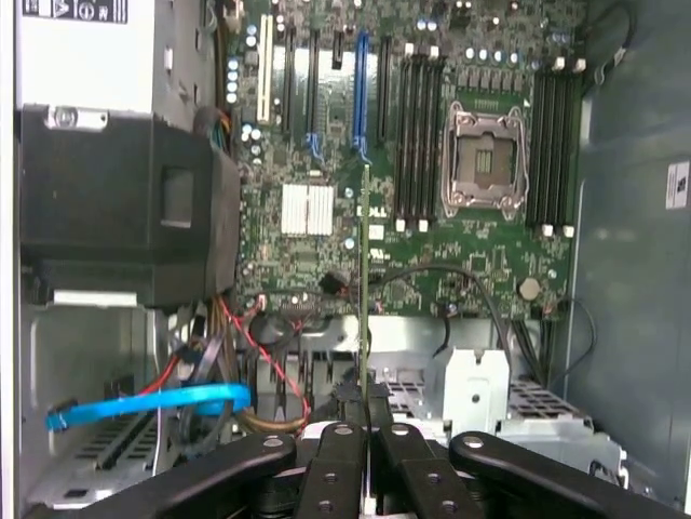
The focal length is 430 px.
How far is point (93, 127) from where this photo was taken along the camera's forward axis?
0.217 meters

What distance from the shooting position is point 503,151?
385 millimetres

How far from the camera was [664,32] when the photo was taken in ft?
0.989

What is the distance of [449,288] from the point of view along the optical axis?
389 mm

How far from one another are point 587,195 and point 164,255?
14.01 inches

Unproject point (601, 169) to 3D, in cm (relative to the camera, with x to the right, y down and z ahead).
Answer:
(22.3, -8.3, 36.5)

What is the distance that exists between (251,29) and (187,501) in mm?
368

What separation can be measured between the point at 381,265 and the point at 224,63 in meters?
0.220

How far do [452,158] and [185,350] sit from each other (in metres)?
0.273

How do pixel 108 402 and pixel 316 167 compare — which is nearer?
pixel 108 402

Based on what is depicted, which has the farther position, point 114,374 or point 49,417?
point 114,374

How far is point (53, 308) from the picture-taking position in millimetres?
260

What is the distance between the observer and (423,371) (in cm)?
40.5

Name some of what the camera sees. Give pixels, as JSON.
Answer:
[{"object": "ram", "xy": [366, 281]}]

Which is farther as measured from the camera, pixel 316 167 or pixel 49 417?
pixel 316 167

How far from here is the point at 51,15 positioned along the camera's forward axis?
0.212 meters

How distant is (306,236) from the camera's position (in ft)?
1.227

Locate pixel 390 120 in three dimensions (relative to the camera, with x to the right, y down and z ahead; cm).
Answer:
(4.1, -12.8, 37.7)
